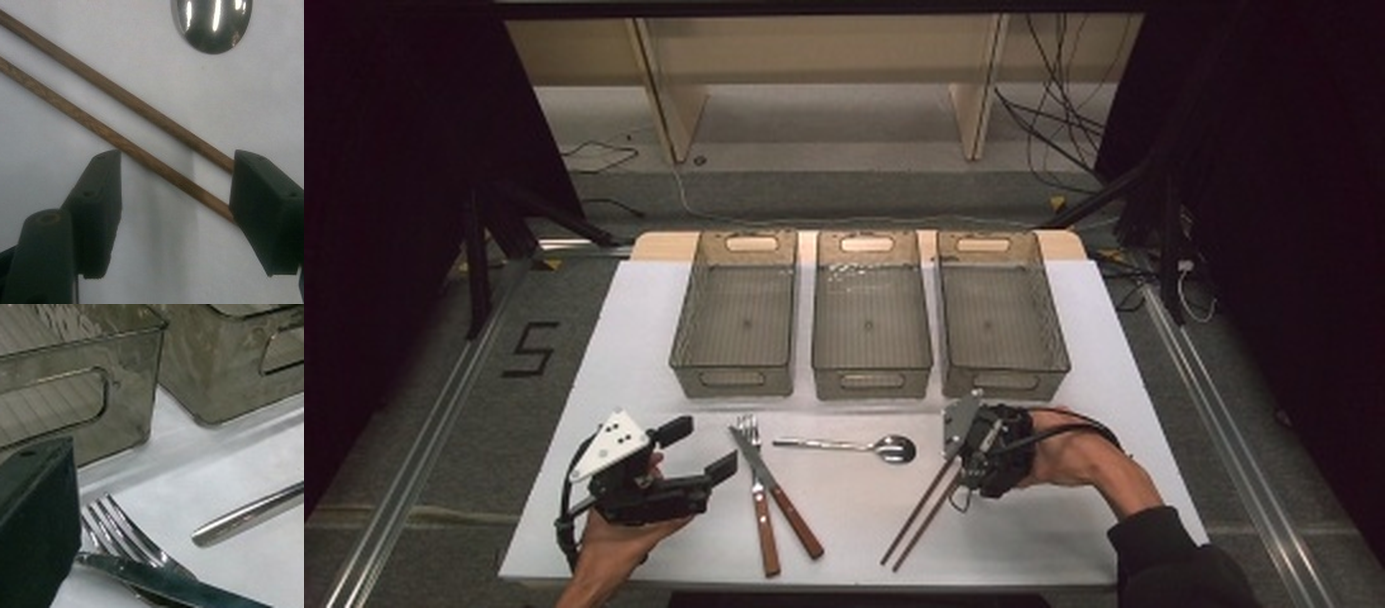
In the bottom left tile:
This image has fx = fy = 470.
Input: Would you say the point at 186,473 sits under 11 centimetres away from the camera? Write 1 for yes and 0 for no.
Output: 0
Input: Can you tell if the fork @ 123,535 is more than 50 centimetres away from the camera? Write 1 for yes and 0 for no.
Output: 0
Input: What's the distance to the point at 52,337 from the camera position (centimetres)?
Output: 34.4 centimetres.
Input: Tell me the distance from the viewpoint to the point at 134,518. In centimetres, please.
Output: 23.5 centimetres.
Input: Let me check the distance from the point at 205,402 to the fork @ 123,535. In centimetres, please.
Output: 9.8 centimetres.
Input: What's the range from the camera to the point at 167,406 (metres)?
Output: 0.303 metres.
